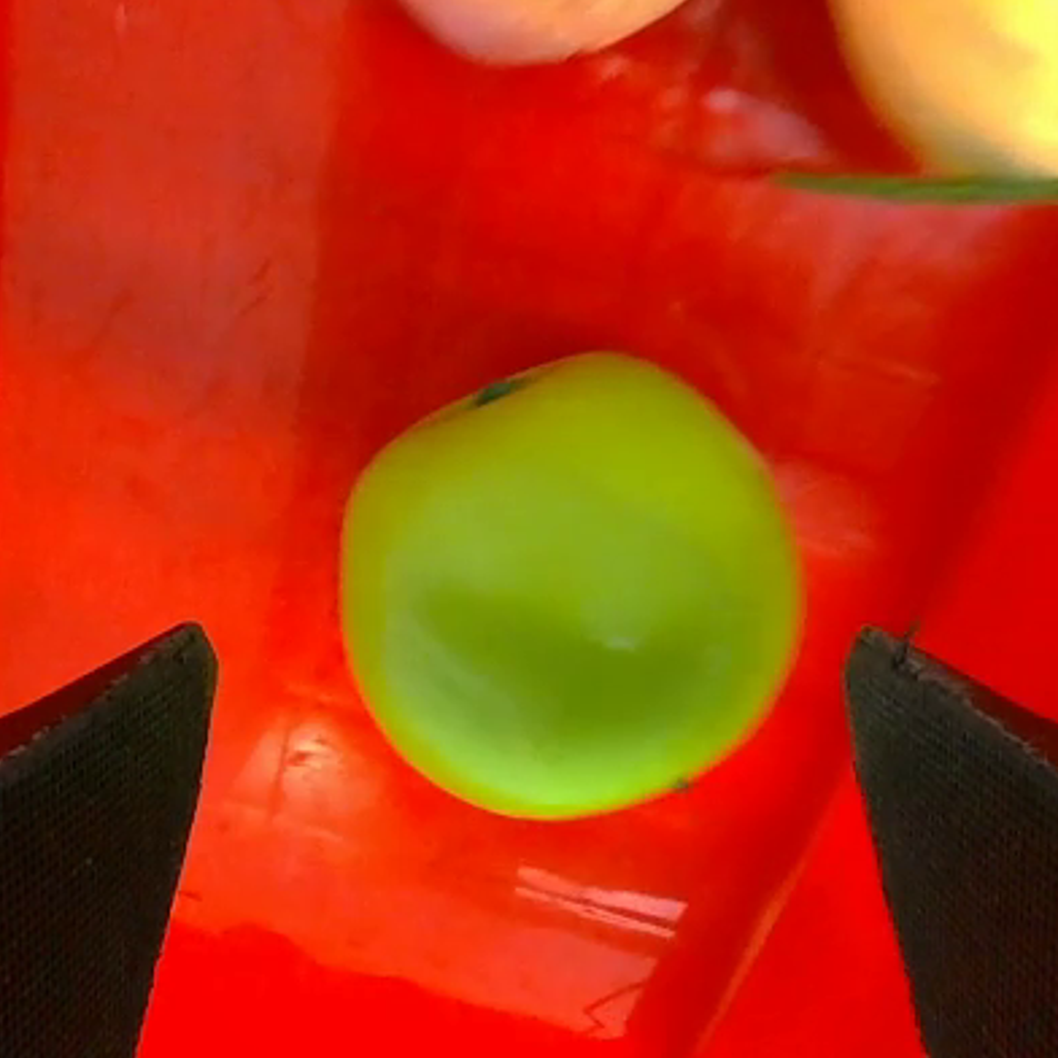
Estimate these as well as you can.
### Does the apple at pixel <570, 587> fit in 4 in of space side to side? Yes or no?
yes

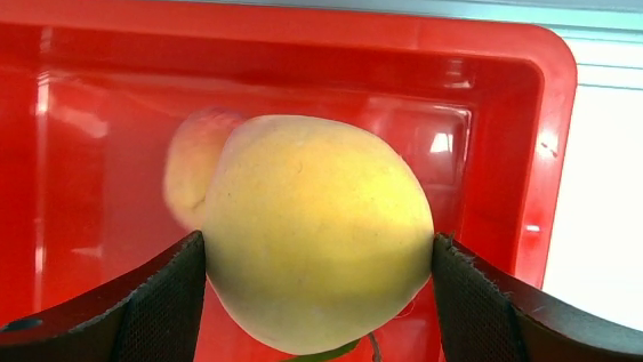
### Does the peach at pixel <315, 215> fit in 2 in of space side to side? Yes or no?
no

